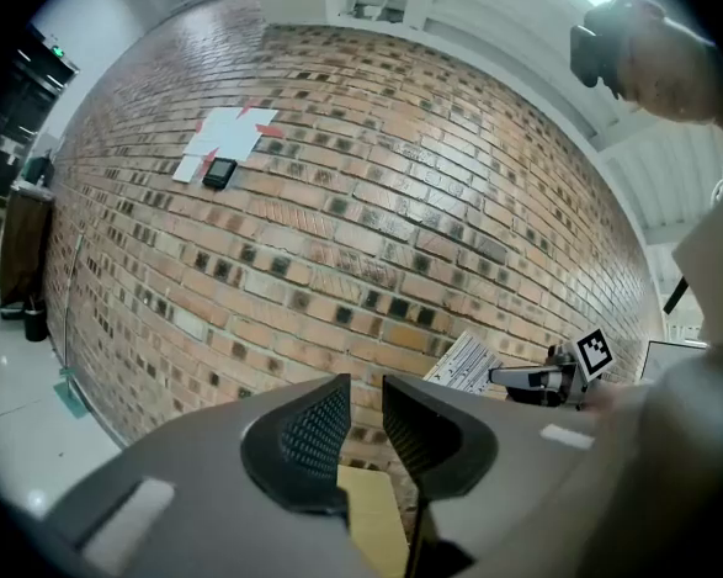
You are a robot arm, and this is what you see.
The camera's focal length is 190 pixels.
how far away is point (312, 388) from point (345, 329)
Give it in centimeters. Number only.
35.0
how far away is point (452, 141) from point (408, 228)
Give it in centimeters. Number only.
35.7
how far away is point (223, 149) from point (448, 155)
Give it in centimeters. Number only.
68.3
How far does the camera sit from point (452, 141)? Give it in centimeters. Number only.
45.8
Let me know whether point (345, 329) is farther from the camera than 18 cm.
Yep.
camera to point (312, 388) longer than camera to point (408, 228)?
Nope.
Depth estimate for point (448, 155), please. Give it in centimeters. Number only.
45.6
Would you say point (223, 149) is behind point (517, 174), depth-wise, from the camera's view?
Nope.
